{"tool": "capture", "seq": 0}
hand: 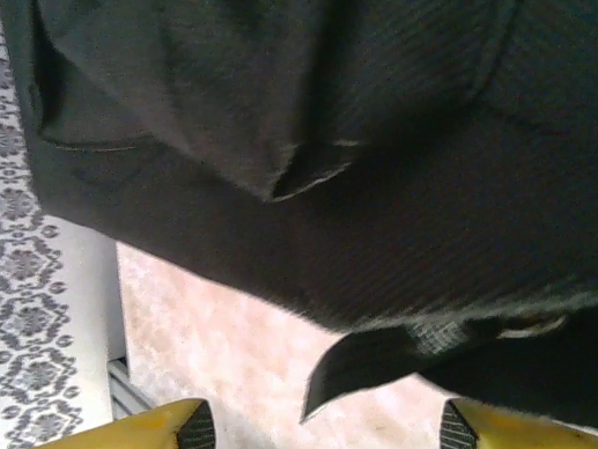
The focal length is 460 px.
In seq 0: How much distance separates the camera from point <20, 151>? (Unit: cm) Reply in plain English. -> 44.9 cm.
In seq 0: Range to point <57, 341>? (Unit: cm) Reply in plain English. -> I'd estimate 48.3 cm.
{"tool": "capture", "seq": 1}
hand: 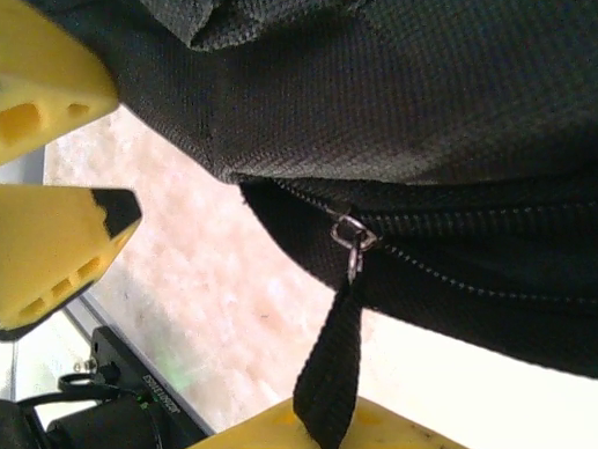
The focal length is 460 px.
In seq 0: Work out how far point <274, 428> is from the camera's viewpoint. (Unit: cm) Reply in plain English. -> 28.4 cm from the camera.
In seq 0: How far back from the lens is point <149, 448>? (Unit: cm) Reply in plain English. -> 6.9 cm from the camera.
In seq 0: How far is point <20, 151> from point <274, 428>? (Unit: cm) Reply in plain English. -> 36.0 cm or so.
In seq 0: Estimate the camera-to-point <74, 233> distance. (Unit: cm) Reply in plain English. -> It's roughly 48.6 cm from the lens.
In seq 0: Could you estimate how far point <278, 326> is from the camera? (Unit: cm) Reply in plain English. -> Somewhere near 26.9 cm.
